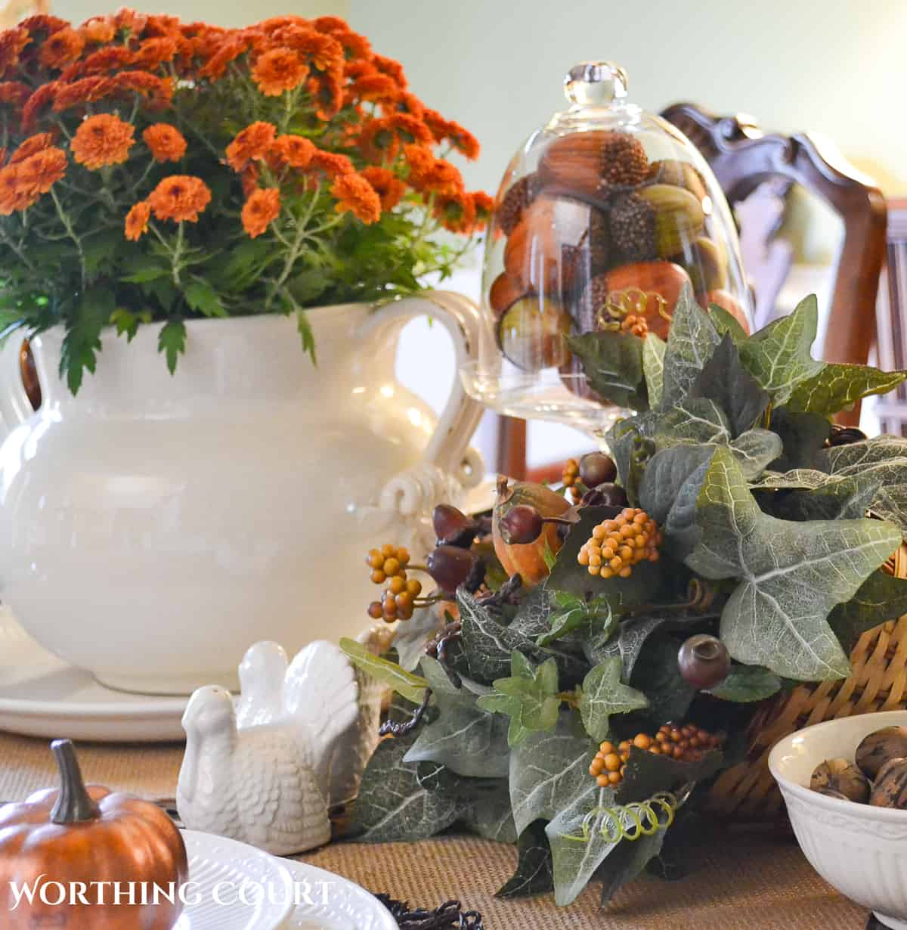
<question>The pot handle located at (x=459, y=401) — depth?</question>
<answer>116.1 cm</answer>
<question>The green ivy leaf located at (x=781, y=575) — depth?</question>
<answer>77.4 cm</answer>
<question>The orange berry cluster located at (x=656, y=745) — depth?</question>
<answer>80.3 cm</answer>
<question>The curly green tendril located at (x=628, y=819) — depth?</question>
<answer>79.4 cm</answer>
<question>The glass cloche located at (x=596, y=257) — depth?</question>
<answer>107.9 cm</answer>
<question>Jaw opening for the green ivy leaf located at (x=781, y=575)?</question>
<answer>10.1 cm</answer>
